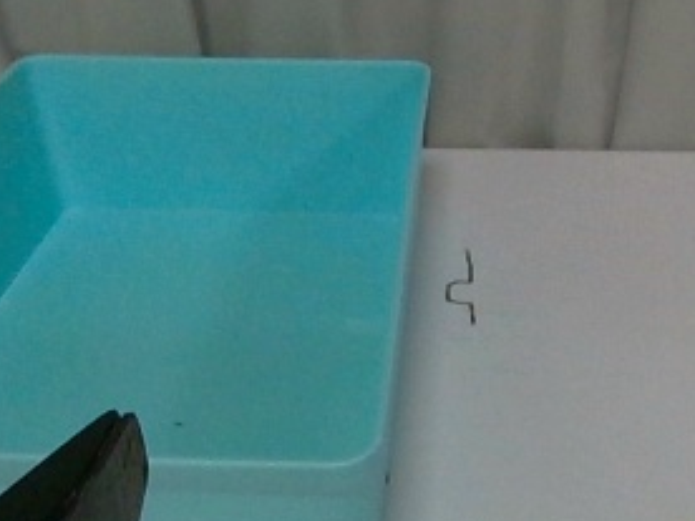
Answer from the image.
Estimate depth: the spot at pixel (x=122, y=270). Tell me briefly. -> The depth of the spot at pixel (x=122, y=270) is 23.0 inches.
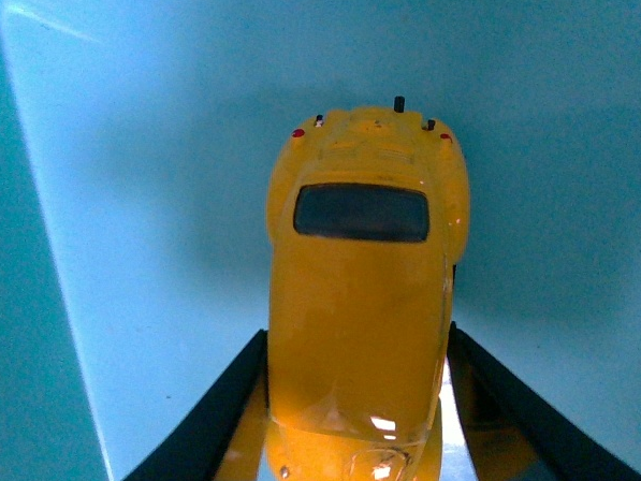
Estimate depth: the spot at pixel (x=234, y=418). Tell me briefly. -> The depth of the spot at pixel (x=234, y=418) is 2.7 inches.
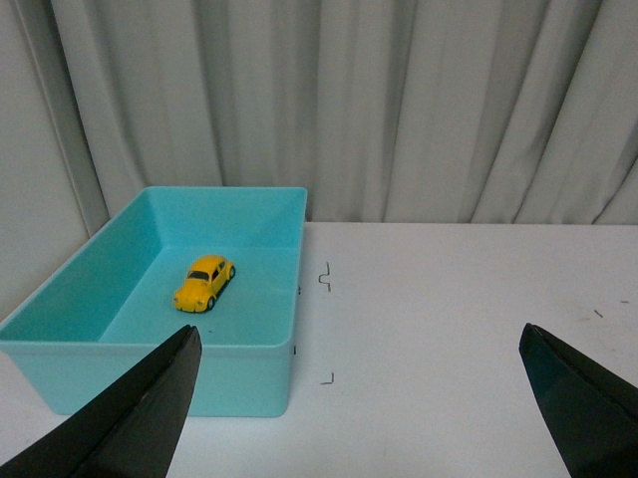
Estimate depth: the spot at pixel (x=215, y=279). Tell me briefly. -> The depth of the spot at pixel (x=215, y=279) is 19.3 inches.
